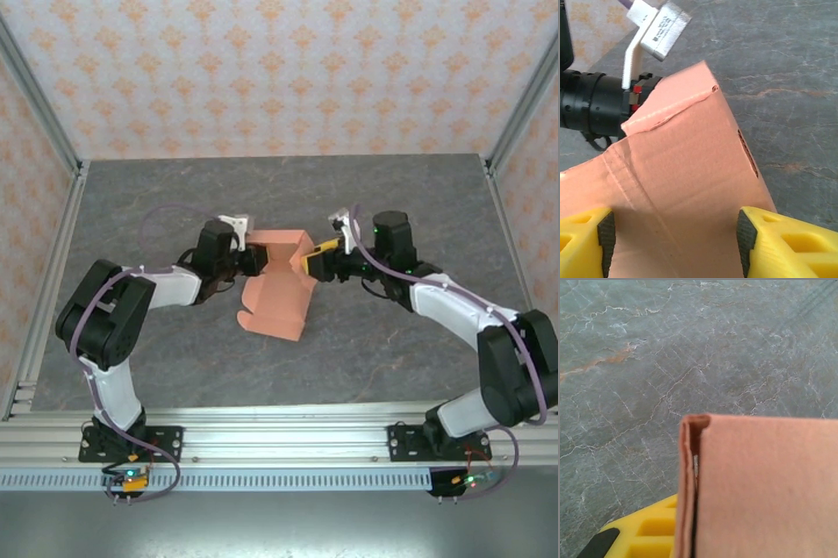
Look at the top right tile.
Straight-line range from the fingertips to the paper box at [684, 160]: 2.5 centimetres.
